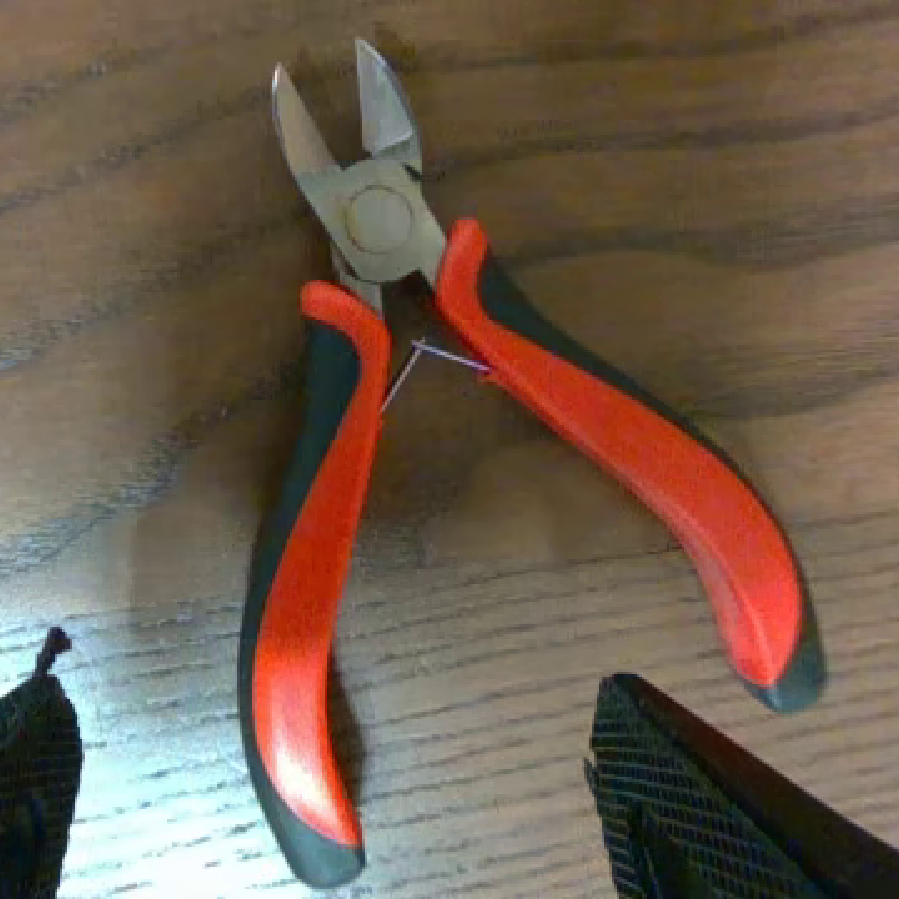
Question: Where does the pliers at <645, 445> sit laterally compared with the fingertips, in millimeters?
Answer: right by 40 mm

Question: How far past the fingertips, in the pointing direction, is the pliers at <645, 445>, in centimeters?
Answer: 2.1 cm

